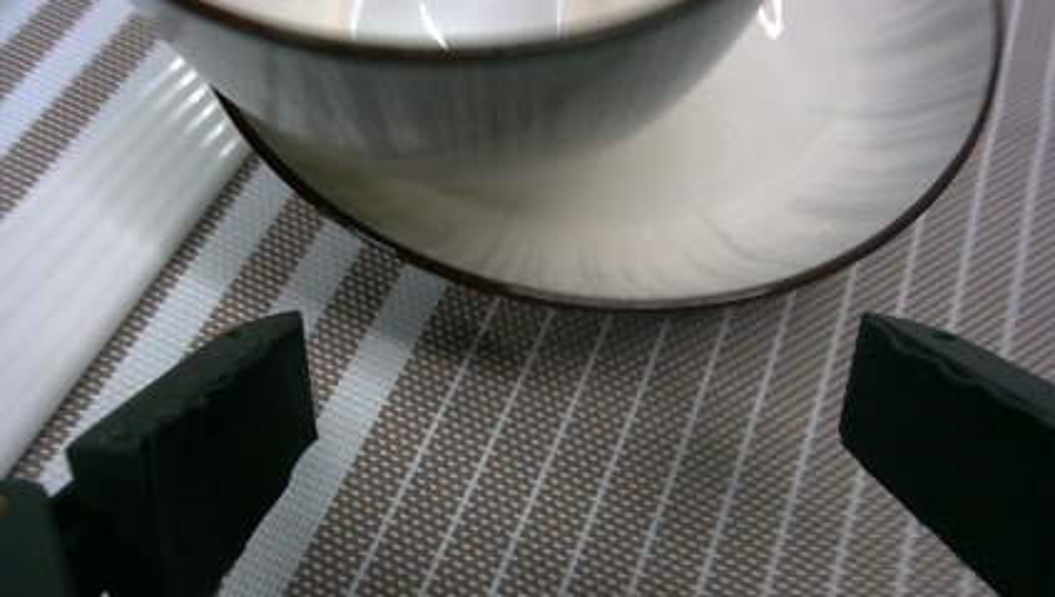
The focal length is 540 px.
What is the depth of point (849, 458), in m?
0.118
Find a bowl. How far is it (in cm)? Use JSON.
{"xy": [478, 100], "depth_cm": 6.5}
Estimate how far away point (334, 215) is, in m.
0.094
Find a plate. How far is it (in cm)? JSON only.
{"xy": [812, 145], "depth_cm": 13.2}
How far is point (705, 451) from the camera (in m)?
0.118
